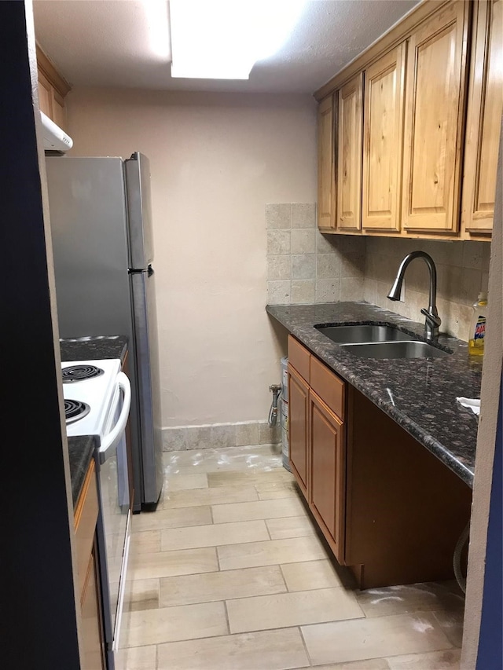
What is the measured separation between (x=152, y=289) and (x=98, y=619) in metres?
1.76

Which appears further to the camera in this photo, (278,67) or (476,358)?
(278,67)

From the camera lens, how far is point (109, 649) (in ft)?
4.86

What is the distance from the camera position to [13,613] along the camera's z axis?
84 centimetres

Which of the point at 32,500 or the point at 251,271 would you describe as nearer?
the point at 32,500

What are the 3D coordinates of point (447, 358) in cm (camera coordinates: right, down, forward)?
(75, 9, 205)

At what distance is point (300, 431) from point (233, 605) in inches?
35.3

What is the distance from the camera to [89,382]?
6.26 feet

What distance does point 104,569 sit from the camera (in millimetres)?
1473

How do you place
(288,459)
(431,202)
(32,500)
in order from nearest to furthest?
(32,500) < (431,202) < (288,459)

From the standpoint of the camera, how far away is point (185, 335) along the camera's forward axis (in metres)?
3.42

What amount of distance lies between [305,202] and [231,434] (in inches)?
62.3

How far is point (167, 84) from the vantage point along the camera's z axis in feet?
9.75

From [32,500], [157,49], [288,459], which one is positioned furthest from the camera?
[288,459]

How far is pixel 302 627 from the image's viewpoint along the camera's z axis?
6.43 ft

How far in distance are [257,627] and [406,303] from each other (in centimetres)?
175

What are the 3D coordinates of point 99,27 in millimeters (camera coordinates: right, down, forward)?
(-608, -1228, 2146)

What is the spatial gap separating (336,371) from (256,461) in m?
1.47

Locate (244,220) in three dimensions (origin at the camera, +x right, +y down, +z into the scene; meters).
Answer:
(-0.04, -0.72, 3.35)

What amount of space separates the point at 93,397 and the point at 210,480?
5.13 ft

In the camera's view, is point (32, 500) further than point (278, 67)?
No

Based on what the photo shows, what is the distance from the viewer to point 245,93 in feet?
10.5

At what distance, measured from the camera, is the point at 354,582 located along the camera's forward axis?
86.7 inches
